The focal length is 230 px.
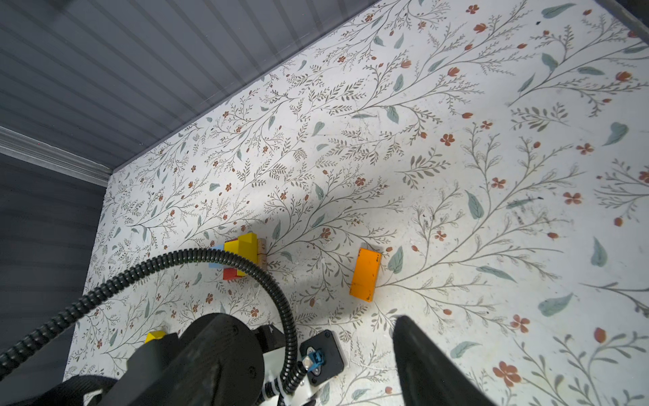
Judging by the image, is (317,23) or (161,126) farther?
(161,126)

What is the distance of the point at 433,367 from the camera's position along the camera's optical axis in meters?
0.068

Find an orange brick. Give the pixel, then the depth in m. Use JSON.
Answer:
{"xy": [365, 273], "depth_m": 0.290}

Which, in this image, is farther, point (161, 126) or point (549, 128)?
point (161, 126)

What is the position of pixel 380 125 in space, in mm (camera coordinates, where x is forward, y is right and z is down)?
(362, 107, -109)

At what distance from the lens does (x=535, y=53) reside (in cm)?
29.3

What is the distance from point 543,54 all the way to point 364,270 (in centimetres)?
34.4

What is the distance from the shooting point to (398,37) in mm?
399

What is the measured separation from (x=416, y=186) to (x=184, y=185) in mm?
507

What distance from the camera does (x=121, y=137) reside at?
0.680 metres

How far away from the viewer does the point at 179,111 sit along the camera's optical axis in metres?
0.633

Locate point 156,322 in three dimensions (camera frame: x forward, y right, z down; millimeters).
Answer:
(447, -307, 229)

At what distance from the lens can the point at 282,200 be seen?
40.4cm

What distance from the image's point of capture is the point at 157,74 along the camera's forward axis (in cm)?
53.4

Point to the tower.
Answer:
(242, 253)

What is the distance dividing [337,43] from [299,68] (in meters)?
0.092

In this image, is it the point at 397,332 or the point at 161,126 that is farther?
the point at 161,126

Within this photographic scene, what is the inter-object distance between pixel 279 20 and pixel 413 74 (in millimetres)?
307

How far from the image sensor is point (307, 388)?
192 mm
